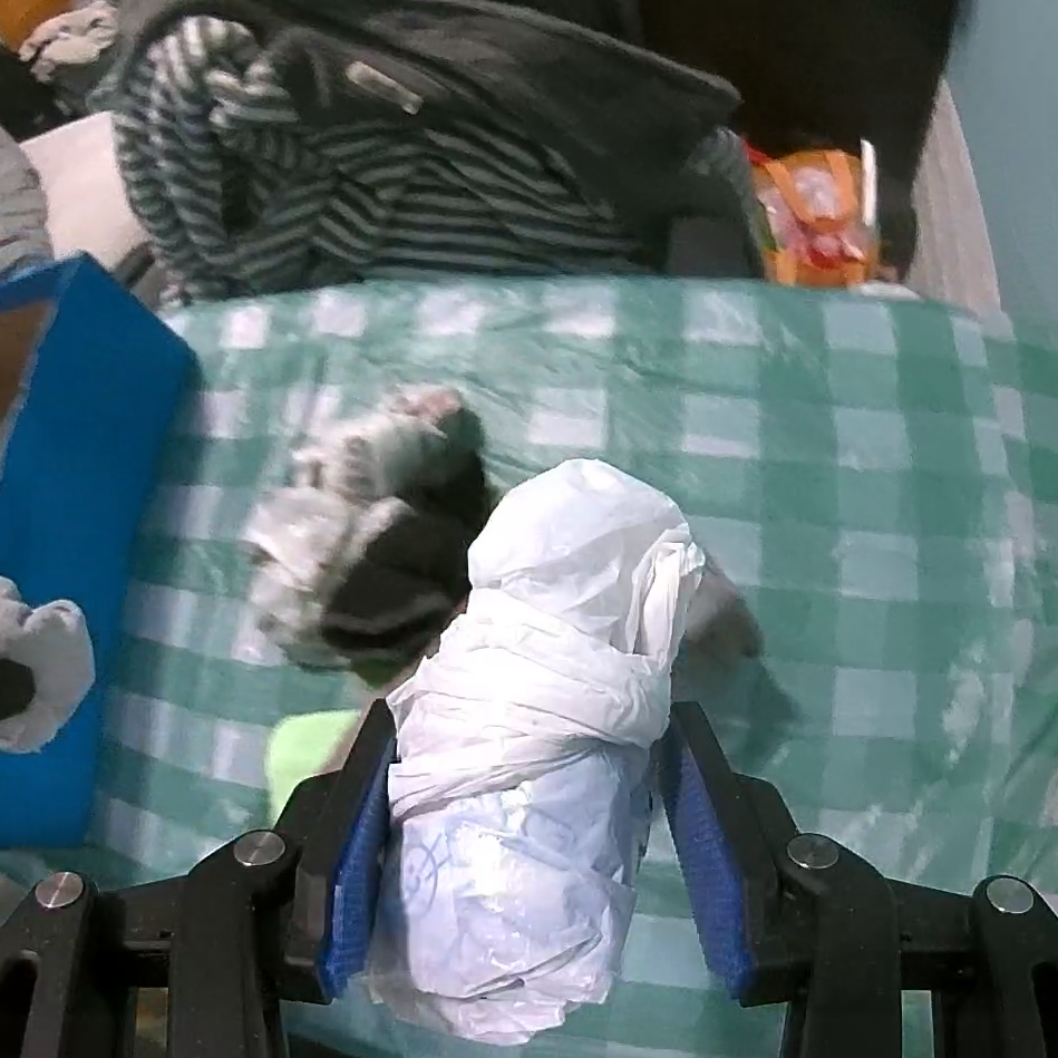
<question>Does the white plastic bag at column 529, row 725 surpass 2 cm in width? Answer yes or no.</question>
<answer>yes</answer>
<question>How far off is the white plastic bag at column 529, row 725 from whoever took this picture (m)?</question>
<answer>0.093</answer>
